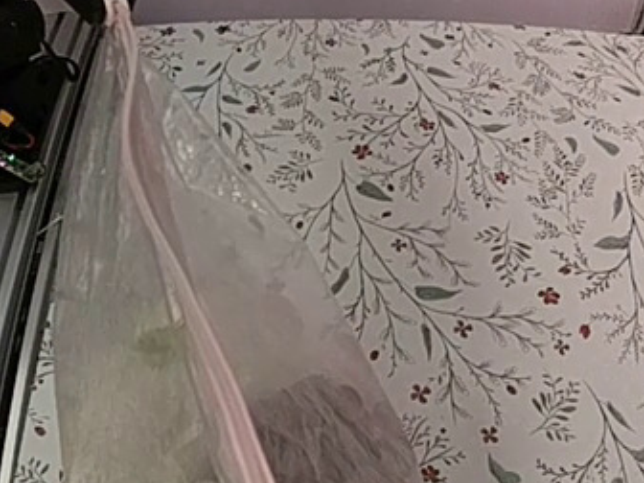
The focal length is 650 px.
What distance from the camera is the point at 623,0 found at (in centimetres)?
78.2

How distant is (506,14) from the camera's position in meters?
0.792

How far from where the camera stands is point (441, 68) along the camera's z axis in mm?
667

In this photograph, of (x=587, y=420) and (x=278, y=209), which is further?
(x=278, y=209)

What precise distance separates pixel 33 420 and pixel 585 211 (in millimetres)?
470

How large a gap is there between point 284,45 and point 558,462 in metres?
0.501

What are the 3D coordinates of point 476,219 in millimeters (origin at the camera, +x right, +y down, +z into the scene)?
(127, -18, 529)

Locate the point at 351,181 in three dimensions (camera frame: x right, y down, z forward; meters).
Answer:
(0.025, -0.051, 0.551)

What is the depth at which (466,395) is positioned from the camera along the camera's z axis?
424mm

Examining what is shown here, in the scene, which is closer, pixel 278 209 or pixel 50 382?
pixel 50 382

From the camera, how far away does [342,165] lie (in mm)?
563

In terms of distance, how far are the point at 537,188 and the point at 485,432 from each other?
0.786 feet

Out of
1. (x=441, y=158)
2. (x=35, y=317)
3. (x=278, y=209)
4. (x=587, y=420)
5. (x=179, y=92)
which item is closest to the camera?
(x=587, y=420)

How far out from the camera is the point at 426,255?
1.644 ft

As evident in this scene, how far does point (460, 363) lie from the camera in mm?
441

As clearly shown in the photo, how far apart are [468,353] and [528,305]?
66mm

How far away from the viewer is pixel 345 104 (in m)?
0.620

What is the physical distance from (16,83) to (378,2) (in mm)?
443

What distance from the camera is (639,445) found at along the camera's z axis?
0.400m

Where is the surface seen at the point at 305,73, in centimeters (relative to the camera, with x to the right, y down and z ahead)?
(-1.5, -17.0, 65.0)

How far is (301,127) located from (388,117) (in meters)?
0.083

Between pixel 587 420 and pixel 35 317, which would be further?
pixel 35 317

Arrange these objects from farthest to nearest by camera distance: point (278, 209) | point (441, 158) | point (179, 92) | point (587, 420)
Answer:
point (179, 92) > point (441, 158) > point (278, 209) > point (587, 420)
